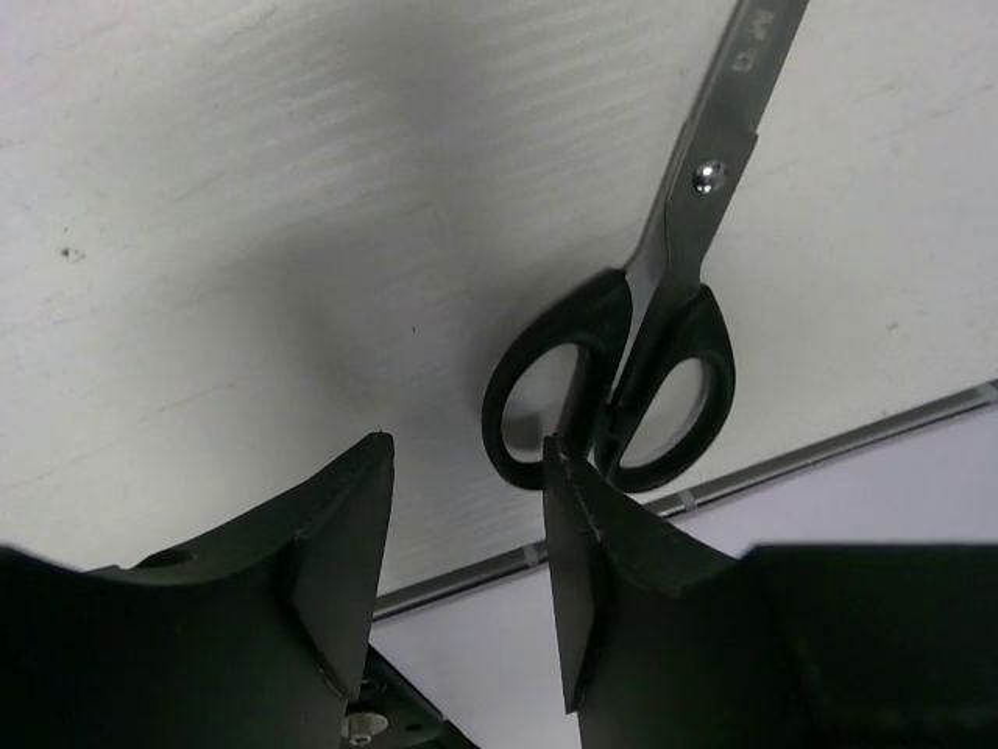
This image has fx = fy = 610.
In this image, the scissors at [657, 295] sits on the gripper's right.
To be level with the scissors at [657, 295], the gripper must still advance 0.021m.
